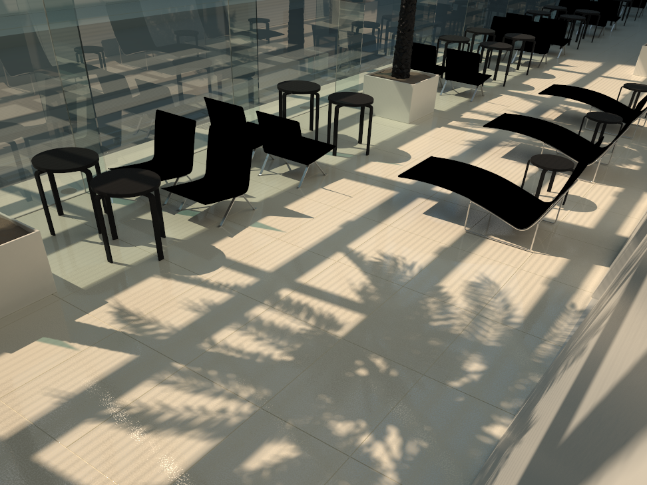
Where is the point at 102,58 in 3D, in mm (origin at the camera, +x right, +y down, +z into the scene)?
(-2632, -2143, 7459)

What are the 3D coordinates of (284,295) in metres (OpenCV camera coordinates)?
(-0.39, 0.52, 5.74)

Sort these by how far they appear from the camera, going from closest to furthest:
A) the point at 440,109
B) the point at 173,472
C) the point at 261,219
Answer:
the point at 173,472 → the point at 261,219 → the point at 440,109

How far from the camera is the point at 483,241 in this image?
274 inches

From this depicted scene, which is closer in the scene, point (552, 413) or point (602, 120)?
point (552, 413)

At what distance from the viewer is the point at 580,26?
60.8ft

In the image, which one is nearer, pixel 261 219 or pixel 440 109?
pixel 261 219

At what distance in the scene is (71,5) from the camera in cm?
648

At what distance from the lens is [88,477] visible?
3656mm

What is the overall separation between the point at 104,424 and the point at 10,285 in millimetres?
1875

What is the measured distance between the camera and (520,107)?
1215 cm

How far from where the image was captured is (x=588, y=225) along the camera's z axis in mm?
7475

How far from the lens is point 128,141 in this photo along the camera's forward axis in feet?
26.4

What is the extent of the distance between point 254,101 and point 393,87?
279 centimetres

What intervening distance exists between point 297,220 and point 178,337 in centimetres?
262

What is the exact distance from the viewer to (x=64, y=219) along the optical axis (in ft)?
23.0

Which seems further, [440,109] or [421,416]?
[440,109]

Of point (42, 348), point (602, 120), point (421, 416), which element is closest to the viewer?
point (421, 416)

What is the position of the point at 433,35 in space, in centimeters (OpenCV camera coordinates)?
(254, -467, 1451)

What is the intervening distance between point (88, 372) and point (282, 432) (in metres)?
1.71

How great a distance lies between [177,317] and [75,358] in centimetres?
96

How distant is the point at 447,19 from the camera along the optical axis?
14865 mm

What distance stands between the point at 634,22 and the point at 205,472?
79.5ft
